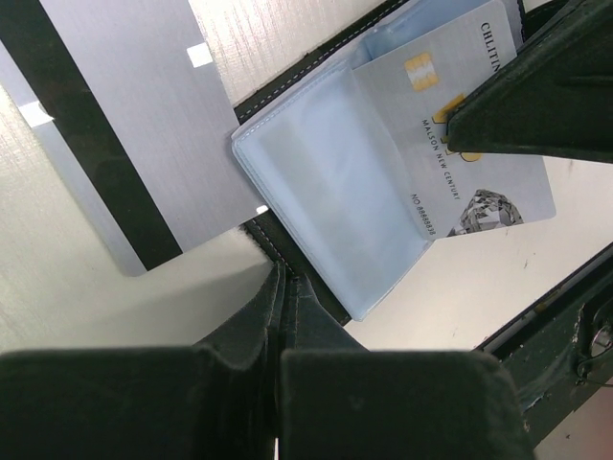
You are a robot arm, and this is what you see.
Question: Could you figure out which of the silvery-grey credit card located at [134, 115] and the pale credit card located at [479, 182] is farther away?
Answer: Looks like the pale credit card.

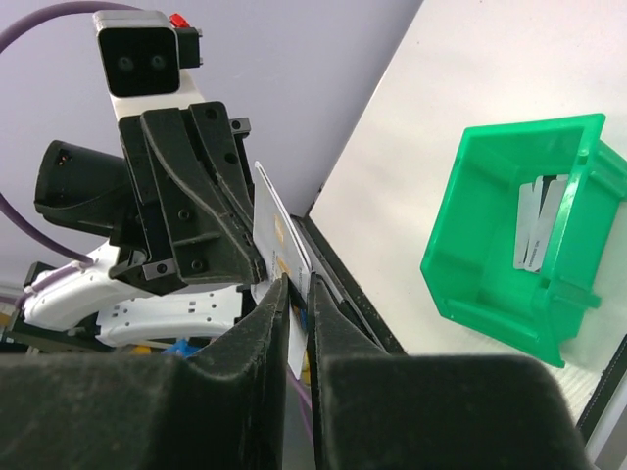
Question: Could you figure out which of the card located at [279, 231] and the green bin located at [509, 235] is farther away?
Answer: Looks like the green bin.

